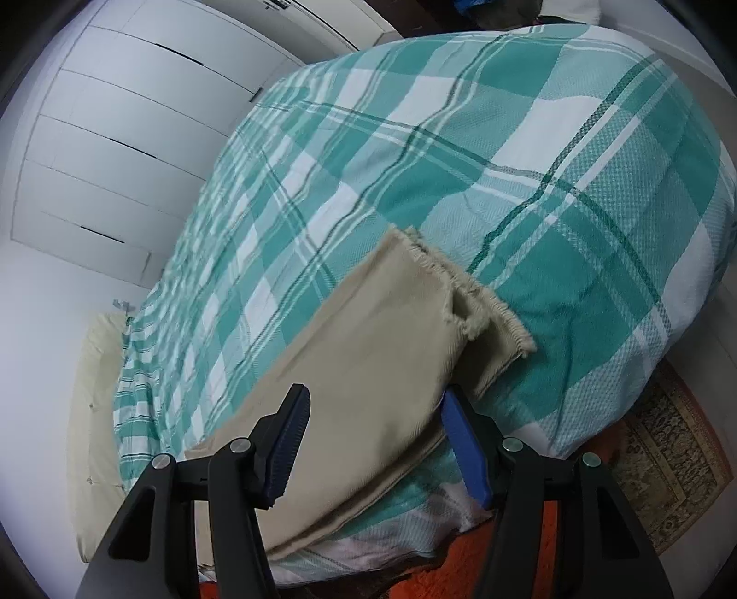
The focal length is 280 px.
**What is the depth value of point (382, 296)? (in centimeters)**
Close to 18.8 cm.

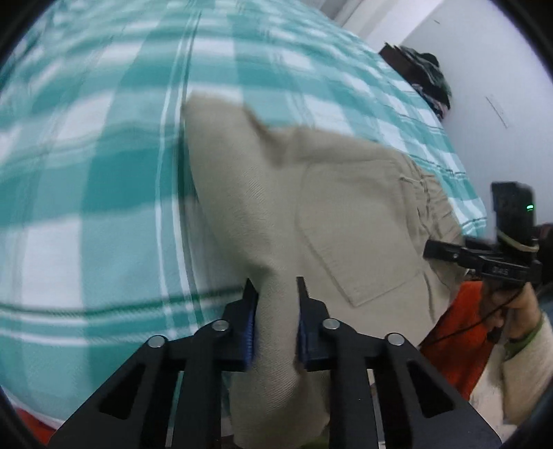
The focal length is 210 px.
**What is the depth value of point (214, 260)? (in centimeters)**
Close to 16.0 cm.

